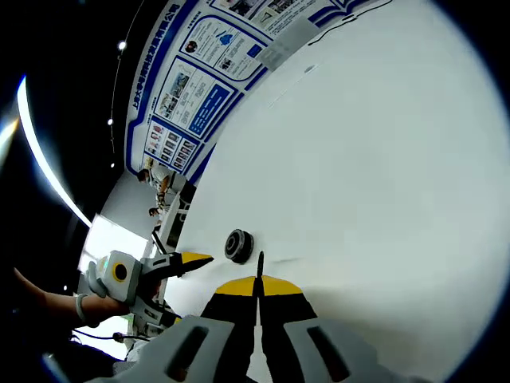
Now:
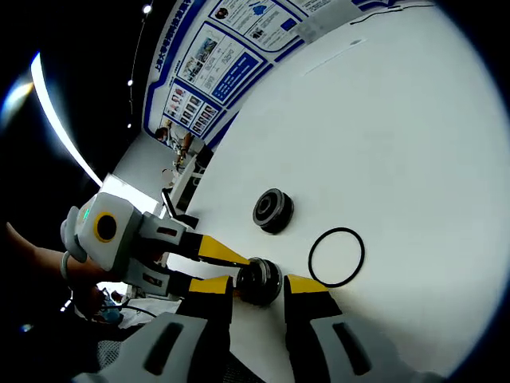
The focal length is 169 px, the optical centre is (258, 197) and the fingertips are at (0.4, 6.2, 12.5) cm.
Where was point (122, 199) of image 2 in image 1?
[127, 254]
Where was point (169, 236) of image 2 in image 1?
[161, 263]
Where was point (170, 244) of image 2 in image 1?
[163, 268]
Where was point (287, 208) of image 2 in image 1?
[247, 243]
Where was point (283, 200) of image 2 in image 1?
[243, 237]
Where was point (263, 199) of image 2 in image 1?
[229, 239]
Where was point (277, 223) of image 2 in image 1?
[241, 255]
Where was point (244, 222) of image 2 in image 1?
[220, 256]
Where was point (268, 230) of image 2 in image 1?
[236, 261]
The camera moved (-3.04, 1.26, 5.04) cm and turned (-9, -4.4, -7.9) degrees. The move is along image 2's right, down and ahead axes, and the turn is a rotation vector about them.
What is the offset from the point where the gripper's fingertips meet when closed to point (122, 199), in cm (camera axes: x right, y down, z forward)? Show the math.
Match in image 1: (127, 254)
Lens distortion: too large to triangulate
Depth by eye ~ 13.1 cm
Right of the camera ~ -13.8 cm
Down from the camera ~ 0.3 cm
Offset = (right, down, depth) - fingertips = (-13.8, 0.3, 13.1) - (0.4, 6.2, 12.5) = (-14.2, -5.9, 0.6) cm
Between the fingers? no
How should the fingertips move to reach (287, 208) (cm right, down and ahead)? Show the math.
Match in image 1: (247, 243)
Lens distortion: small
With the camera's turn undone = (247, 243) rotated by (9, 4.4, 7.9) degrees = (256, 214)
Shift in x = 256 - 287 = -31 px
Pixels from centre = 256 - 258 = -2 px
Depth = (focal length * move right - pixels from centre * move ahead) / shift = (169 * (-3.04) - (-2) * 5.04) / (-31) = (-513.76 - (-10.08)) / (-31) = -503.68 / (-31) = 16.2 cm
Right of the camera = (x - centre x) * depth / focal length = (287 - 258) * 16.2 / 169 = 2.8 cm
Down from the camera = (y - centre y) * depth / focal length = (208 - 197) * 16.2 / 169 = 1.1 cm
Offset = (right, down, depth) - fingertips = (2.8, 1.1, 16.2) - (0.4, 6.2, 12.5) = (2.4, -5.1, 3.7) cm
Between the fingers? no
